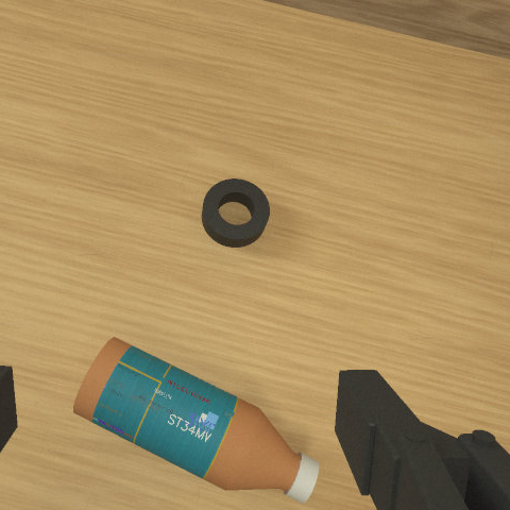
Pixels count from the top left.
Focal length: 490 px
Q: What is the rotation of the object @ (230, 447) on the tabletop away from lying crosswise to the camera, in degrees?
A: 23
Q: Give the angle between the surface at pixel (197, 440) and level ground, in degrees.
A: 20
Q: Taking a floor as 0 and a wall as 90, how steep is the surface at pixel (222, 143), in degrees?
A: 0
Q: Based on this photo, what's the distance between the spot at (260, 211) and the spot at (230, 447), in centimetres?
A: 19.9
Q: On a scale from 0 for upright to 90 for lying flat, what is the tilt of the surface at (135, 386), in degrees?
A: 84
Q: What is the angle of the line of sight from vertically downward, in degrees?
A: 23
